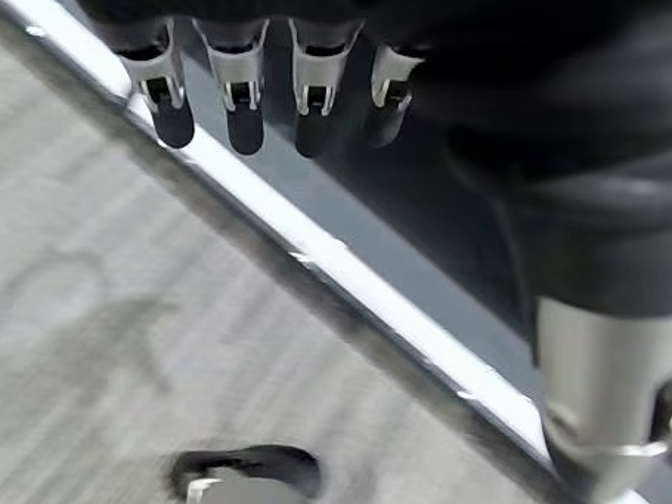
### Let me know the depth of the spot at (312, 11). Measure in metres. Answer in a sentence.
Looking through the camera, the spot at (312, 11) is about 0.079 m away.

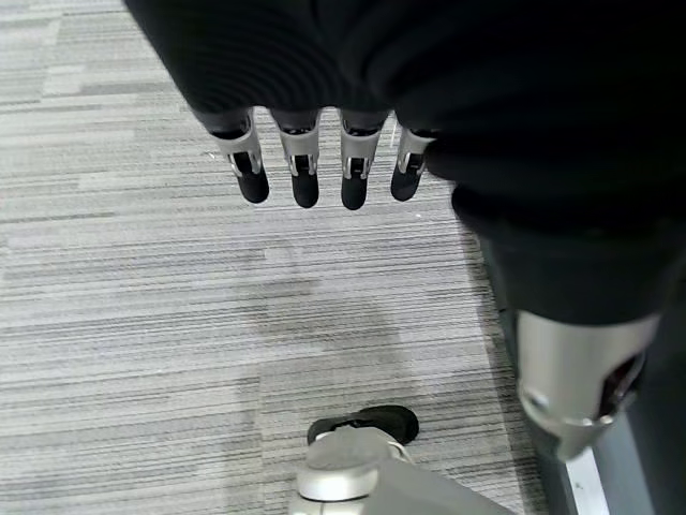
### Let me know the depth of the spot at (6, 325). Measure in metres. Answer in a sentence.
Looking through the camera, the spot at (6, 325) is about 0.574 m away.

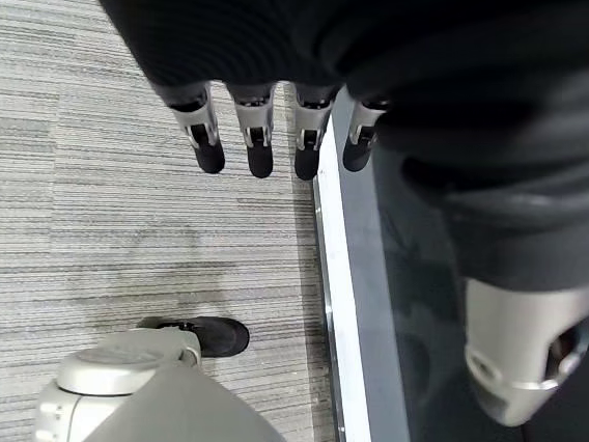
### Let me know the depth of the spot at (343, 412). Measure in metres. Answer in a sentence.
Looking through the camera, the spot at (343, 412) is about 0.511 m away.

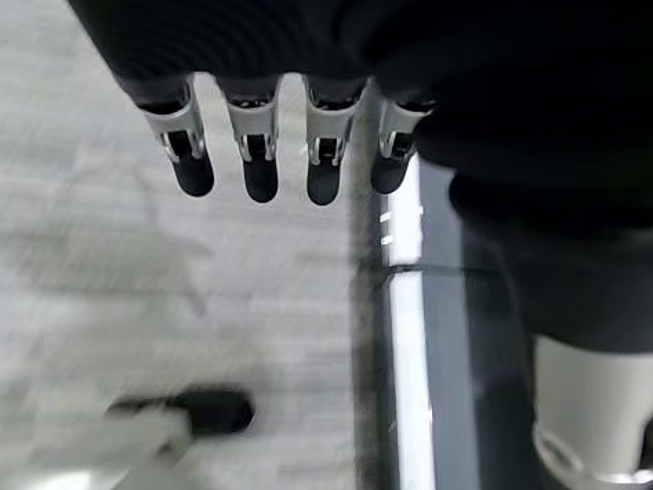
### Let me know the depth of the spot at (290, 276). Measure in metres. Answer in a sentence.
Looking through the camera, the spot at (290, 276) is about 0.612 m away.

